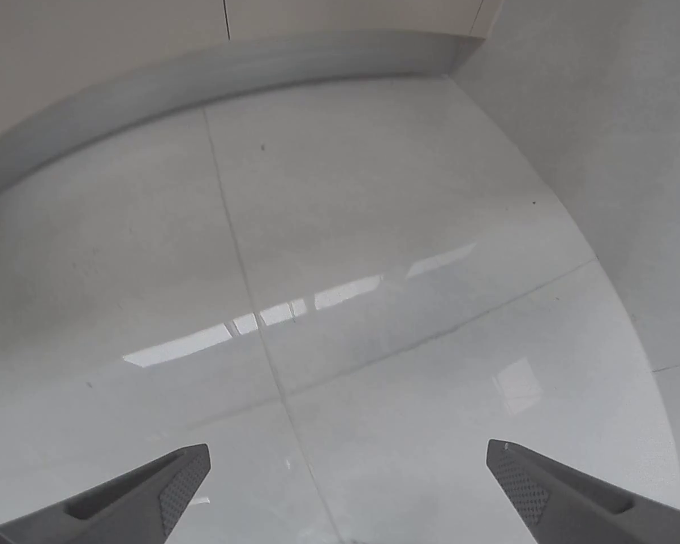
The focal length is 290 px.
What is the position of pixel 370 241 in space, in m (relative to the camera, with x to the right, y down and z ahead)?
(0.033, -0.034, 0.319)

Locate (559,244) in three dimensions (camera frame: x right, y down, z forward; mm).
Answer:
(310, -45, 355)

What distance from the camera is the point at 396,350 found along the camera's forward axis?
267 mm

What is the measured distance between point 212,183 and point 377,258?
21.8 centimetres

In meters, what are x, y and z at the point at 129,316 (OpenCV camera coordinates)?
(-0.213, 0.041, 0.253)

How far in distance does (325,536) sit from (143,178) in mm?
448

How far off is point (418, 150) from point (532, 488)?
16.41 inches

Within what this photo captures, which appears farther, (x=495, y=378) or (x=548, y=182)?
(x=548, y=182)

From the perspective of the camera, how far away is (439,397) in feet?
0.822

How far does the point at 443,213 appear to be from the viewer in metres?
0.350

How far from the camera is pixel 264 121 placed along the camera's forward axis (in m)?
0.397

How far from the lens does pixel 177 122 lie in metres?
0.388

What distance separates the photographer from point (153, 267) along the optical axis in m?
0.280

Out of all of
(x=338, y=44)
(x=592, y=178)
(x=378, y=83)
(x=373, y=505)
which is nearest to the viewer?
(x=373, y=505)

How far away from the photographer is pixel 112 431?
0.202 meters

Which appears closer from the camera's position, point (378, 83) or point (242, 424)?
point (242, 424)

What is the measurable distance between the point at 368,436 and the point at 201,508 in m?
0.160

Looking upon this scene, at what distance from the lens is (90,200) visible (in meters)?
0.313

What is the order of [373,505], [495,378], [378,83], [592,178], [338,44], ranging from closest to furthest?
[373,505], [495,378], [592,178], [338,44], [378,83]

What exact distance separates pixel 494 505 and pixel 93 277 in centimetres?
48.0

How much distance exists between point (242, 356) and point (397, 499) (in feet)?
0.617

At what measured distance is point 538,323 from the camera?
11.68 inches

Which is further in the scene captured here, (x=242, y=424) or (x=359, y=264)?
(x=359, y=264)
